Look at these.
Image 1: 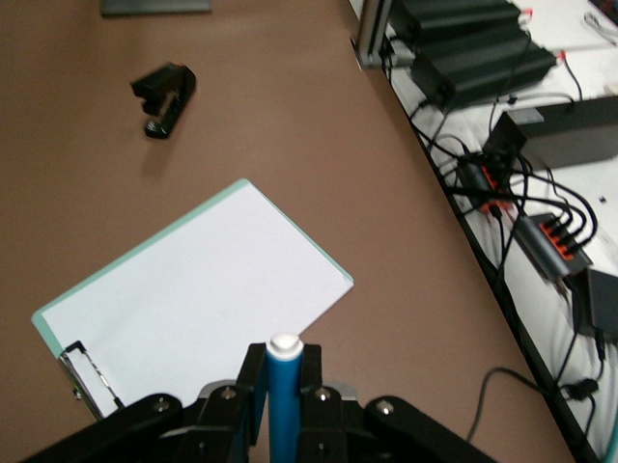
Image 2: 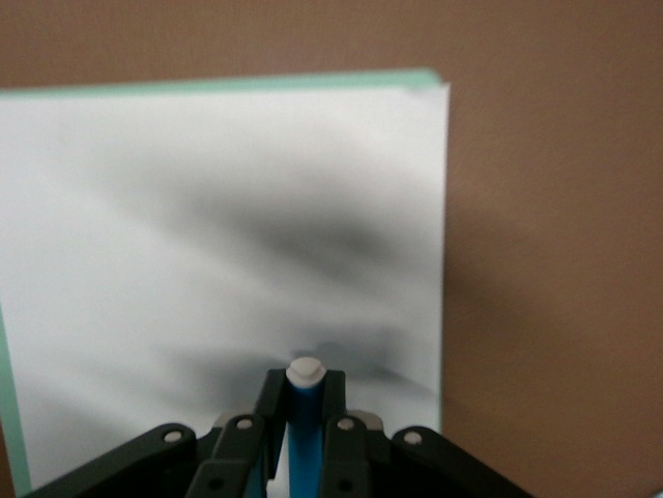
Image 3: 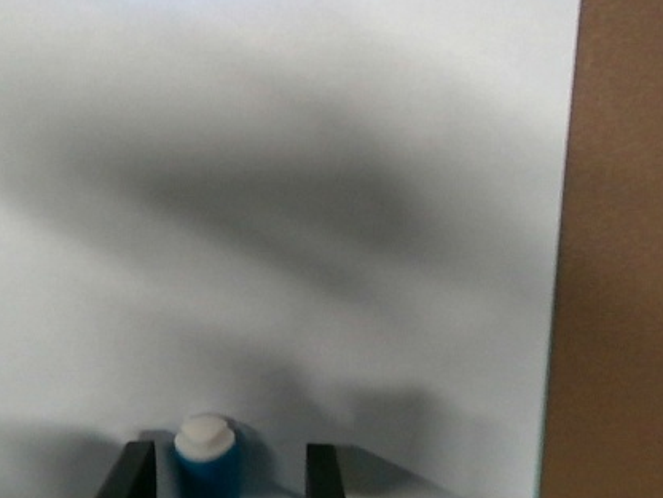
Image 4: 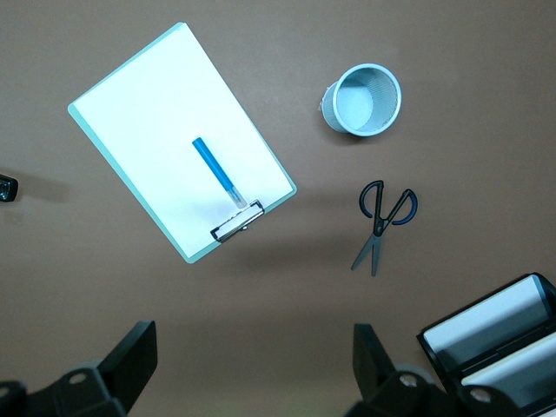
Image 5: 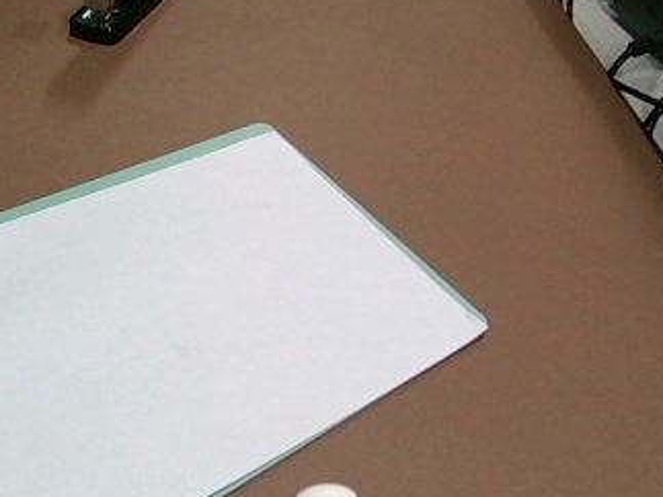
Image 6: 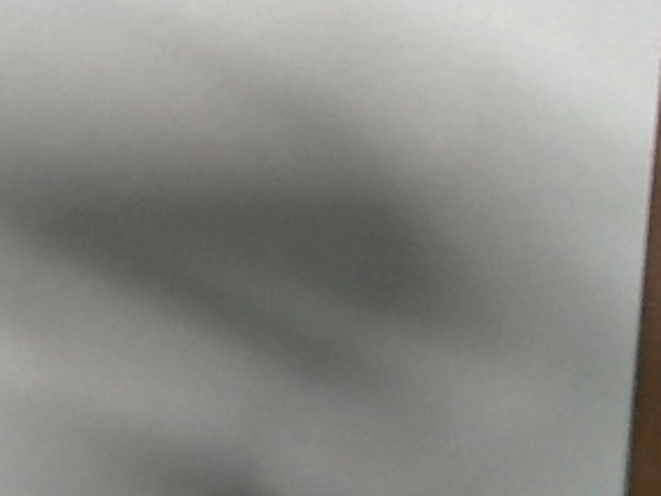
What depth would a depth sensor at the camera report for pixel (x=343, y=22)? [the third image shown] Pixel (x=343, y=22) sits about 13.8cm away.
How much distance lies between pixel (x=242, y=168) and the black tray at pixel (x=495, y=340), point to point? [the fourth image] Close to 53.6cm.
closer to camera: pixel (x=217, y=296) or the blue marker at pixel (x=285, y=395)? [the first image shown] The blue marker at pixel (x=285, y=395) is nearer the lens.
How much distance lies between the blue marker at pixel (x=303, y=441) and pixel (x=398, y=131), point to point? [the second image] Around 13.3cm, point to point.
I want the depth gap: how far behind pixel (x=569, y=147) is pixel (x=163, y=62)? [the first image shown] Roughly 9.6cm farther from the camera.
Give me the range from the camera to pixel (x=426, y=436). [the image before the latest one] It's roughly 38.2cm from the lens.
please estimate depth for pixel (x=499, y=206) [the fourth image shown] About 56.6cm from the camera.
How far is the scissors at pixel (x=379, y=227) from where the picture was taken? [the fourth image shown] I'd estimate 56.2cm.
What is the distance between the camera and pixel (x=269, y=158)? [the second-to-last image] Somewhere near 52.6cm.
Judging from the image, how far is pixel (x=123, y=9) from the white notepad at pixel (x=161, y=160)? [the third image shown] 3.5cm
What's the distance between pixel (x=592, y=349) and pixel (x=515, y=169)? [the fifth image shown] Roughly 16.2cm.
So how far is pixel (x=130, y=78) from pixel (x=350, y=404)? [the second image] I get 18.0cm.
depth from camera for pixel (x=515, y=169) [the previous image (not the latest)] Somewhere near 54.9cm.
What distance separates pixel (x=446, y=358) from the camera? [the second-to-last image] The camera is 41.8cm from pixel (x=446, y=358).
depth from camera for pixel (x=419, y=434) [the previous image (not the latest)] It's roughly 38.3cm from the lens.
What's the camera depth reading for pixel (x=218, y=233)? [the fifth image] Looks like 47.0cm.
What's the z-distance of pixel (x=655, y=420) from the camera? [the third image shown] Roughly 16.6cm.
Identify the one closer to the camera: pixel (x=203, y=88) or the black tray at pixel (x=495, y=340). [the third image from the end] I'd say pixel (x=203, y=88).
